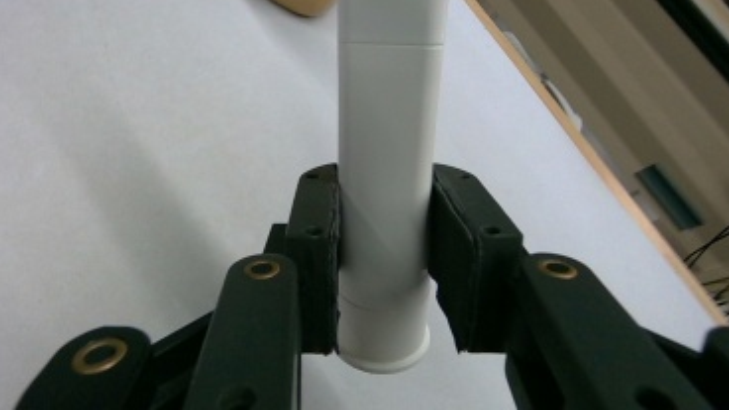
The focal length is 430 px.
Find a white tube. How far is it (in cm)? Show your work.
Pixel: (389, 133)
Edge pixels: (339, 175), (430, 175)
Size in the image = 430 − 339 = 91 px
Physical size ≈ 1.8 cm
Depth = focal length × physical size ÷ size in the image = 430 × 1.8 ÷ 91 = 8.5 cm
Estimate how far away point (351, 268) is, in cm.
9.2
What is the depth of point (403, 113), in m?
0.080
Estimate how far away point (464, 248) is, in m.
0.076
